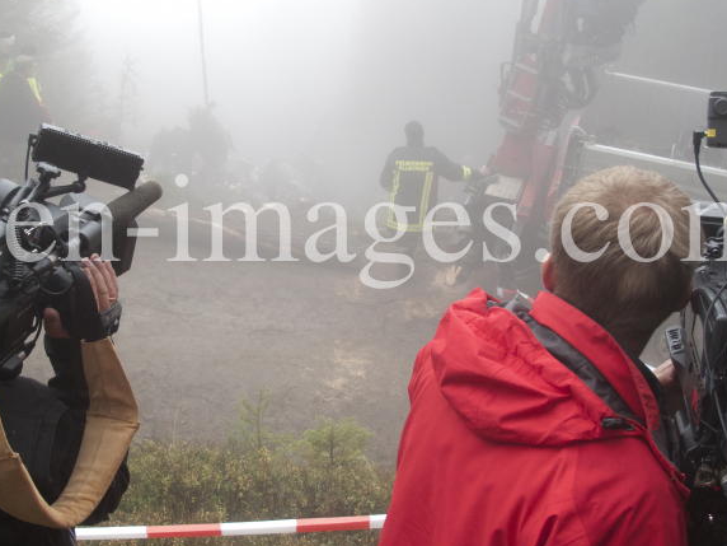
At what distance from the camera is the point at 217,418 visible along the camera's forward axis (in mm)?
5654

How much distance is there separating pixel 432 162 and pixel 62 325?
6.74m

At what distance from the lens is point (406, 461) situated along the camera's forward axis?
4.72ft

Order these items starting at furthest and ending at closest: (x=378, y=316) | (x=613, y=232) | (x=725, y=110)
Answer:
(x=378, y=316) → (x=725, y=110) → (x=613, y=232)

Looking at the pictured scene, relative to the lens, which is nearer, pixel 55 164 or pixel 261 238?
pixel 55 164

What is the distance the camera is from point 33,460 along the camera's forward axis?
1354 millimetres

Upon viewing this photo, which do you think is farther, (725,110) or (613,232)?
(725,110)

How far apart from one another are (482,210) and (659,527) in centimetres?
682

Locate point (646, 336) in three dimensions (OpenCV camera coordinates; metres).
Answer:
(0.53, 0.12, 1.42)

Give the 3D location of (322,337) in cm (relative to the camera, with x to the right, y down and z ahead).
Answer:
(-44, 65, 714)

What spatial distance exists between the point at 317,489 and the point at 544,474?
3.14 meters

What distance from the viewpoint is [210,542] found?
3.49 meters

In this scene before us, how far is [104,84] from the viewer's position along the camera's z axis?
18.3m

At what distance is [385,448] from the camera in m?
5.60

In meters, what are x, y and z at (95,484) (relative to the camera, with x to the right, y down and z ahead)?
(-0.56, 0.44, 1.42)

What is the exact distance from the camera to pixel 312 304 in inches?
307

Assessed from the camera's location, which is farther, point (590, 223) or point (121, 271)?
point (121, 271)

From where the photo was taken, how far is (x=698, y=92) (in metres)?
8.96

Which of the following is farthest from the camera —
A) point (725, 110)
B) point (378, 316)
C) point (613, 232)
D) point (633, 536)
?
point (378, 316)

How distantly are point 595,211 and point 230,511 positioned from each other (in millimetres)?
3142

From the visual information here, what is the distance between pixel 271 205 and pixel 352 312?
3.59m

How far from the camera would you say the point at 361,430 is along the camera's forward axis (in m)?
4.74

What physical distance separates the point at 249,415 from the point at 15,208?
4.26 metres
